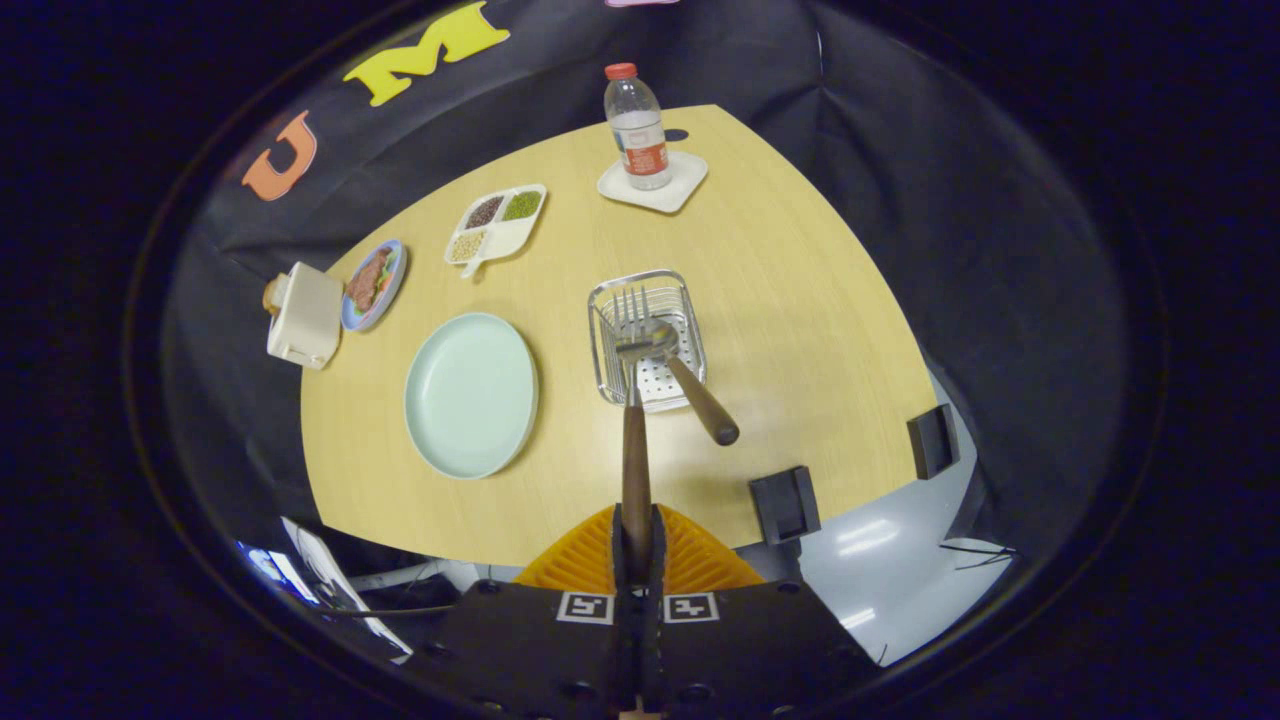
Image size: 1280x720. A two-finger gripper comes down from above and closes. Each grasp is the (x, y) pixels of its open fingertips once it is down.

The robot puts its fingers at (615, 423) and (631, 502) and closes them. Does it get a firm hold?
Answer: No

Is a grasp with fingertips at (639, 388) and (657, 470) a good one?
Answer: No

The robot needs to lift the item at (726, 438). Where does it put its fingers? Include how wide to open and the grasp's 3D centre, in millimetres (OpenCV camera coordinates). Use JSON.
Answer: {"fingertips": [[661, 432], [747, 383]], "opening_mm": 52, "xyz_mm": [28, 24, 160]}

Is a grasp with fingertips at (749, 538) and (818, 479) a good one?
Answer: Yes

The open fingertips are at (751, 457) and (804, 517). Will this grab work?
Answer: No

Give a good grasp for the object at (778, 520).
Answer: [[744, 514], [820, 491]]

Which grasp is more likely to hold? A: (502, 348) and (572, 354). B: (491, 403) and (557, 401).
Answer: B

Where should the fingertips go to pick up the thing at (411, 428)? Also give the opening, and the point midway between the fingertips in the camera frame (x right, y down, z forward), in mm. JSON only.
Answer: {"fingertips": [[483, 382], [549, 387]], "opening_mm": 90, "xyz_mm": [-145, 23, 327]}

